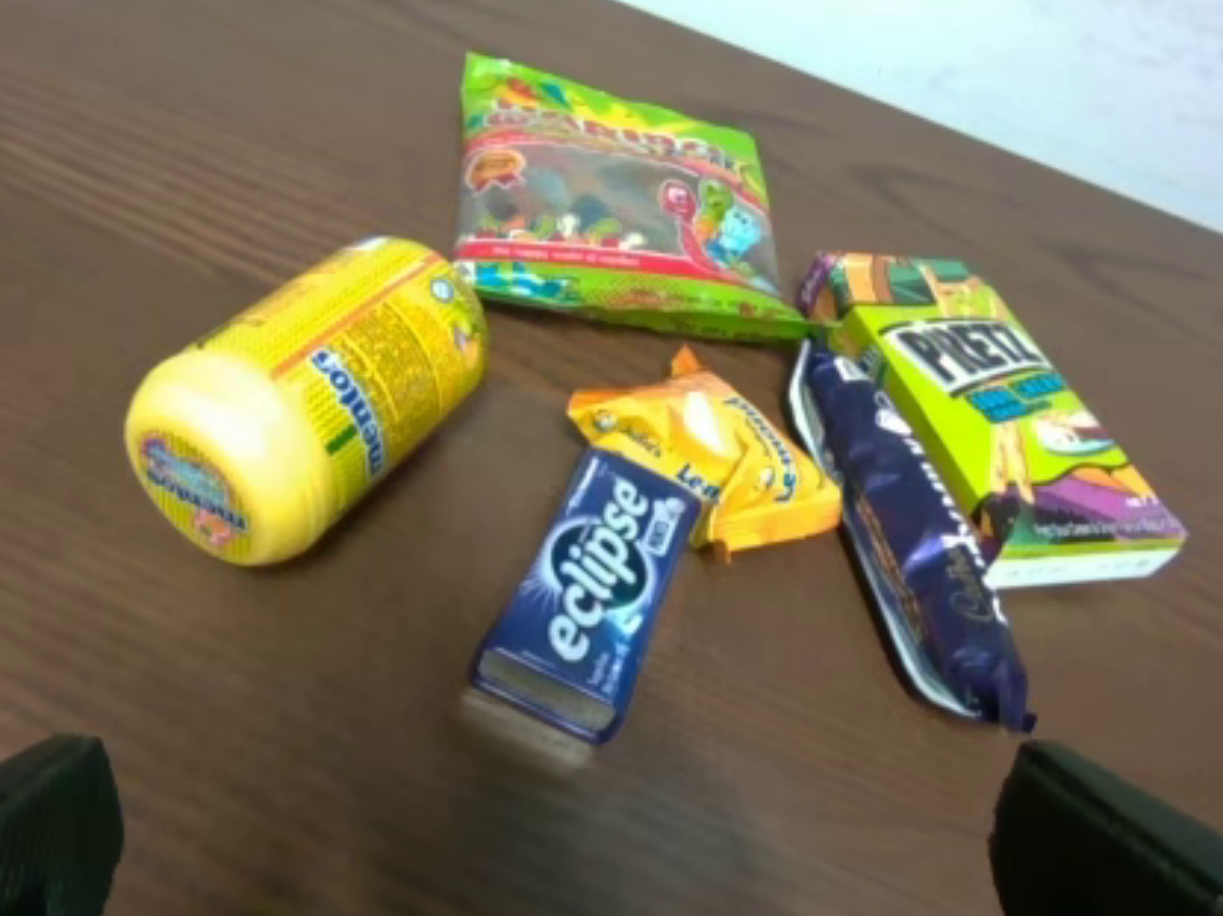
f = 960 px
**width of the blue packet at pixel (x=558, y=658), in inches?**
~1.3 inches

